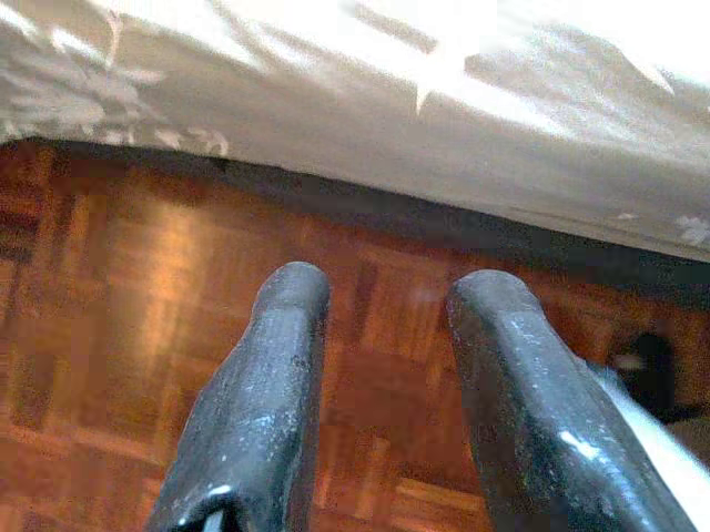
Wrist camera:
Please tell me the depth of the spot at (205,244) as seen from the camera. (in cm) About 68.7 cm
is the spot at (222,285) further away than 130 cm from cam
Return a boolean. False
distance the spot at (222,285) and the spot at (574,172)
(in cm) About 53.3 cm
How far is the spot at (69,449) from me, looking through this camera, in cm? About 72.2 cm
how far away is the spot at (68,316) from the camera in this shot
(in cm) About 70.6 cm
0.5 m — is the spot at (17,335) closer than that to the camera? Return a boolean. False
